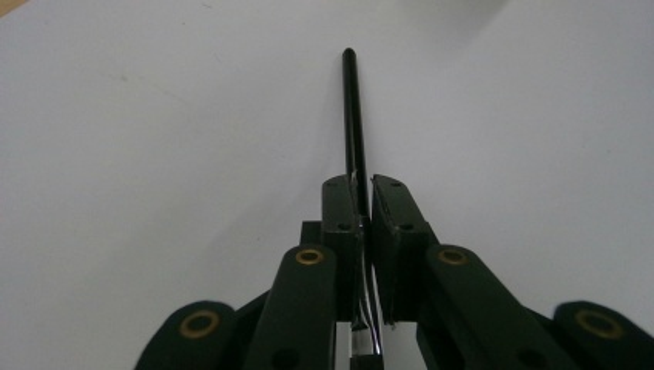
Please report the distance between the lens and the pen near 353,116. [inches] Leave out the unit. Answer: 6.1
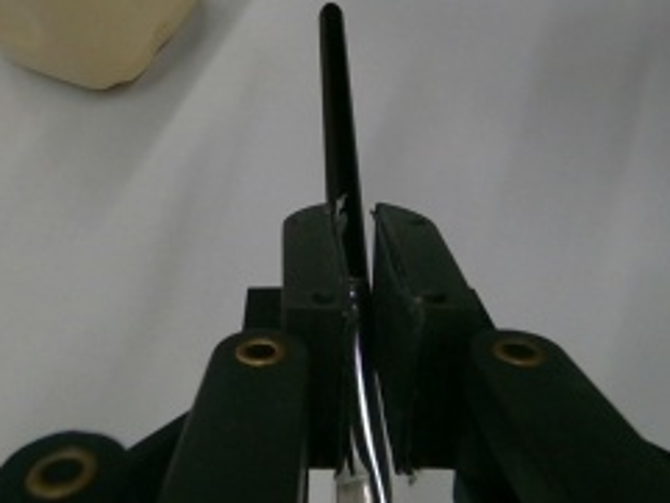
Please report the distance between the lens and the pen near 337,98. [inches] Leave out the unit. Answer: 5.2
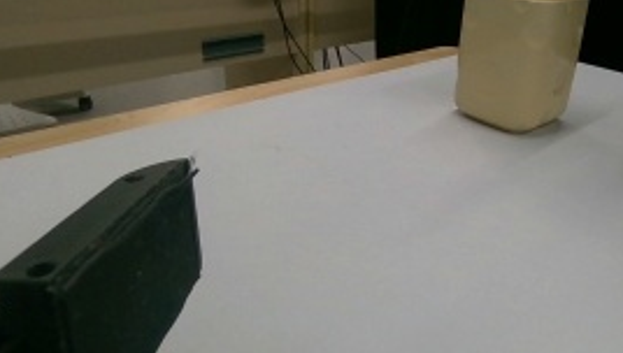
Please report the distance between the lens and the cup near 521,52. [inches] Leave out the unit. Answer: 14.4
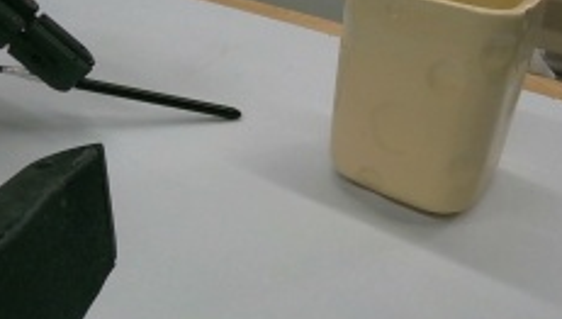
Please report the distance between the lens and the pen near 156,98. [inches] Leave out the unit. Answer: 13.5
